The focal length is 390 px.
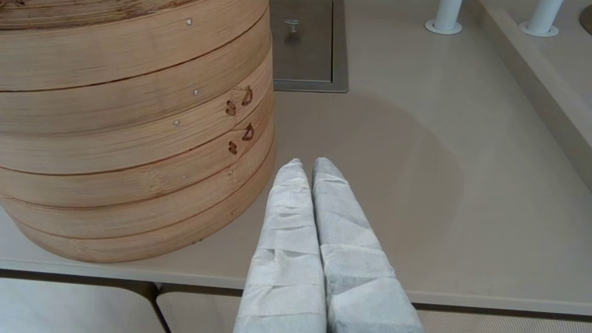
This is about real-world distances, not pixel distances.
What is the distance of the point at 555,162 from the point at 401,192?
0.140 metres

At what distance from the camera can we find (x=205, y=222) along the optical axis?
27.0cm

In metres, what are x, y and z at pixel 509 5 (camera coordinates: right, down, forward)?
(0.297, -0.224, 0.561)

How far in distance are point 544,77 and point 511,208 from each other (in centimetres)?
16.4

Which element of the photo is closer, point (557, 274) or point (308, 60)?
point (557, 274)

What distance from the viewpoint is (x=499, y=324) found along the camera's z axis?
0.267 meters

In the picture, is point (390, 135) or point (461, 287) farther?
point (390, 135)

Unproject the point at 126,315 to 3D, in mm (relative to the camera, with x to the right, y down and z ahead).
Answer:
(-132, 116, 287)

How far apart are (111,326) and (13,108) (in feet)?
0.639

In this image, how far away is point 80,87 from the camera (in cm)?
18.0

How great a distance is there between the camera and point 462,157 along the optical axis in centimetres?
34.7

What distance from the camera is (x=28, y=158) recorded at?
0.205 meters

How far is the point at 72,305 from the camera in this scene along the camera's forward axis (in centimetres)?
28.1

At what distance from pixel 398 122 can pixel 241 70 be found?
7.98 inches

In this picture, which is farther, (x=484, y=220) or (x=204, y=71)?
(x=484, y=220)

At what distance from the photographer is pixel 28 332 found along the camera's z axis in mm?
316

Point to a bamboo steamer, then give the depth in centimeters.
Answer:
(87, 114), 18.9 centimeters

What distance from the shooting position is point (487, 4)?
0.505 m
